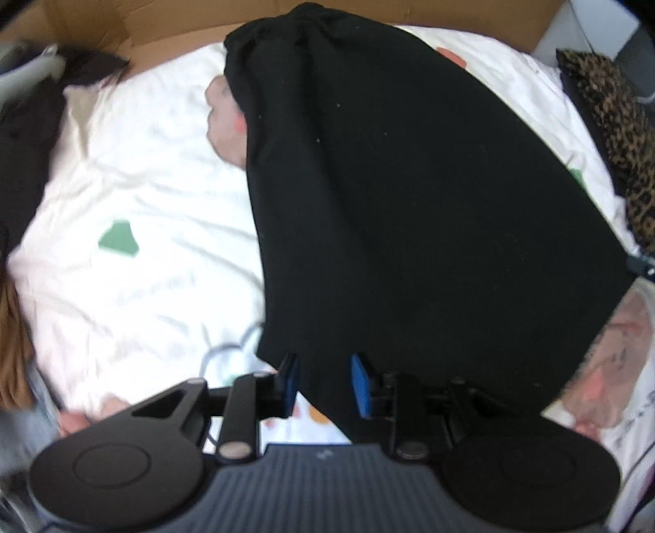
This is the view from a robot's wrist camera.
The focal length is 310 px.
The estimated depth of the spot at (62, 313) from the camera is 250 millimetres.
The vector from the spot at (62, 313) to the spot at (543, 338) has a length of 528 millimetres.
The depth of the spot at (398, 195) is 289 millimetres.
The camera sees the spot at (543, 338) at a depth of 253 millimetres.
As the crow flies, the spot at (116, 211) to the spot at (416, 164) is 344 millimetres.
